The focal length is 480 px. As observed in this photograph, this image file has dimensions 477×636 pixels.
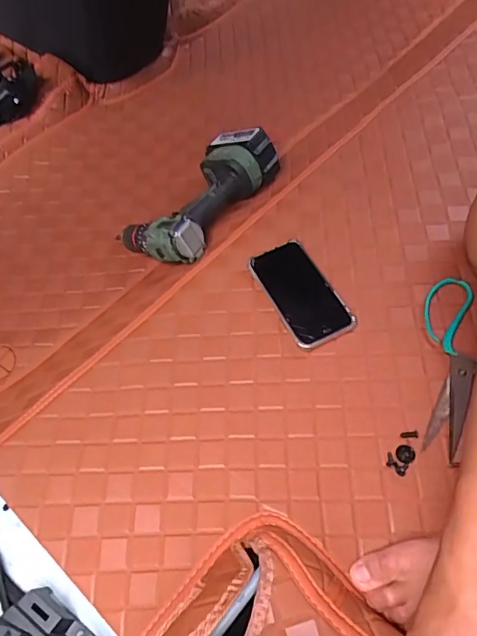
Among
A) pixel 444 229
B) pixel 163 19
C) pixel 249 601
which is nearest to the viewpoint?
pixel 249 601

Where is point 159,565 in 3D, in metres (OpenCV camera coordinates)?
(-0.077, 0.242, 0.460)

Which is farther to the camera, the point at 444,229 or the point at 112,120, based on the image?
the point at 112,120

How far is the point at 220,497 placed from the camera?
48.9 centimetres

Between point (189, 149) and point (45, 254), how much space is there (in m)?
0.308

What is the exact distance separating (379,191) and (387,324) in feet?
0.699

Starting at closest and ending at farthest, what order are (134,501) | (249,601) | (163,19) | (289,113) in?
(249,601)
(134,501)
(163,19)
(289,113)

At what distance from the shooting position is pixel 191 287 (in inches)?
24.81

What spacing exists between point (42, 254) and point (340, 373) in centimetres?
52.1

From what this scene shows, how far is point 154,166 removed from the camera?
2.840 feet

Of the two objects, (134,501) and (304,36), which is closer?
(134,501)

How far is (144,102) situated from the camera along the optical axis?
91.8cm

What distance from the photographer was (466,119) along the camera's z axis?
742 millimetres

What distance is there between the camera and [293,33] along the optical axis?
3.140 feet

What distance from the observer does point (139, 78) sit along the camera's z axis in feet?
3.071

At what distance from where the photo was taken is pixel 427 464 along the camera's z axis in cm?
49.4

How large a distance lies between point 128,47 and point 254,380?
2.424 ft

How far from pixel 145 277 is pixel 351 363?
330mm

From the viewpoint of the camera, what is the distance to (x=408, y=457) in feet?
1.614

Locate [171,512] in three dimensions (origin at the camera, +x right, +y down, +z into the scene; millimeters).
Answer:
(-69, 200, 486)

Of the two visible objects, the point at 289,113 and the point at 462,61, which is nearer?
the point at 462,61

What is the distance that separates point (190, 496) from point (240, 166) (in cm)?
46.0

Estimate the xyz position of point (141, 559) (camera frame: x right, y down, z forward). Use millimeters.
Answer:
(-96, 239, 465)
